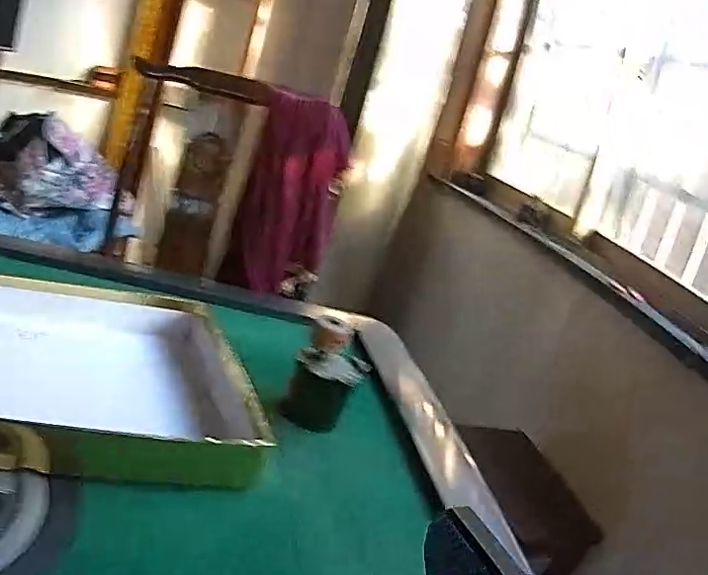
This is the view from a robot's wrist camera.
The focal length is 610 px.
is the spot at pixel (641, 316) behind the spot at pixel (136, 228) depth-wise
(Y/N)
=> N.
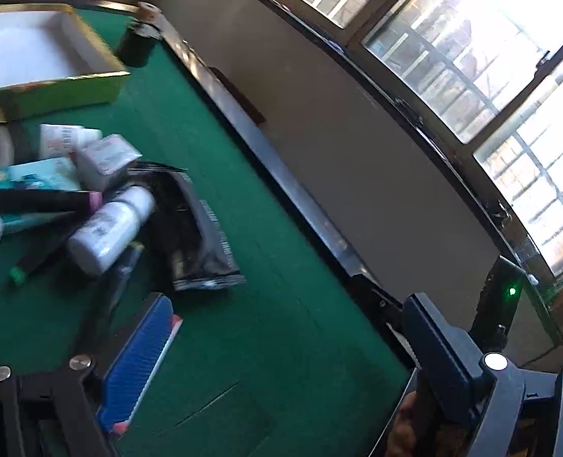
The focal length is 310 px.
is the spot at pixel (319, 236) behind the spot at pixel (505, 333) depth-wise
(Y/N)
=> Y.
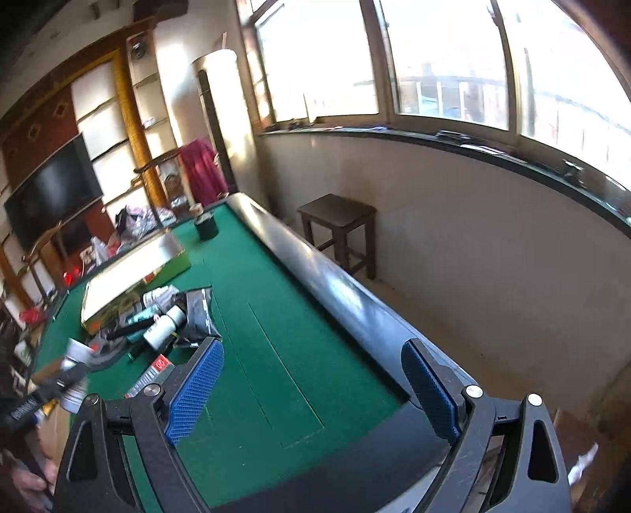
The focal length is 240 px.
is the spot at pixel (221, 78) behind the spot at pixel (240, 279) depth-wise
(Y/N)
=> Y.
